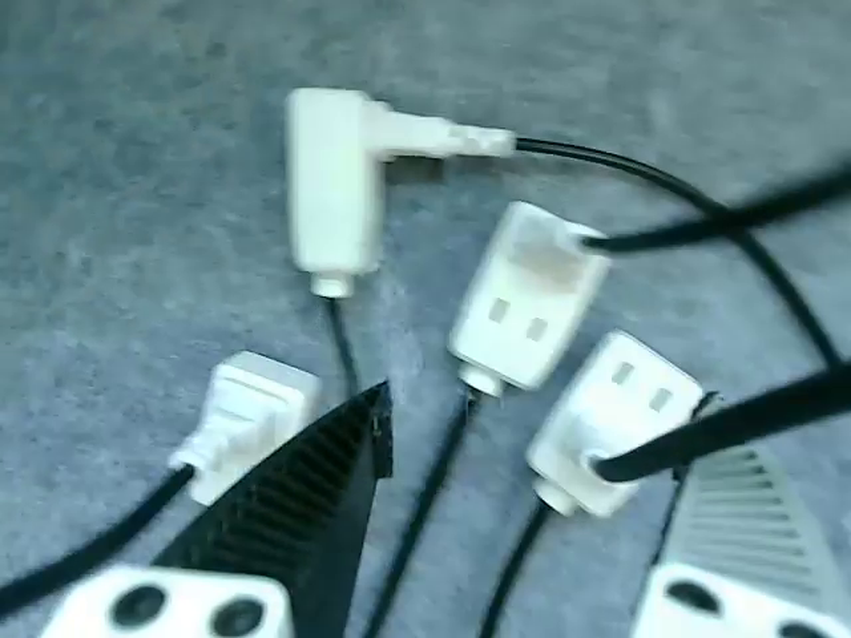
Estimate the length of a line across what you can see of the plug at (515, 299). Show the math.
Actual size ≈ 3.2 cm
Edge pixels: (473, 278), (574, 329)
Apparent size = sqrt((574 - 473)^2 + (329 - 278)^2) = 113 px
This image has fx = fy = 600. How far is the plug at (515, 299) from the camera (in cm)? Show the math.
Depth = focal length * actual size / apparent size = 600 * 3.2 / 113 = 17.0 cm
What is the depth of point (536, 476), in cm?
19.8
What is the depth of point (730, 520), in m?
0.088
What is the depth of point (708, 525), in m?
0.087
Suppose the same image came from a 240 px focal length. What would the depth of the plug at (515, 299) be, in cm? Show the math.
Depth = focal length * actual size / apparent size = 240 * 3.2 / 113 = 6.8 cm
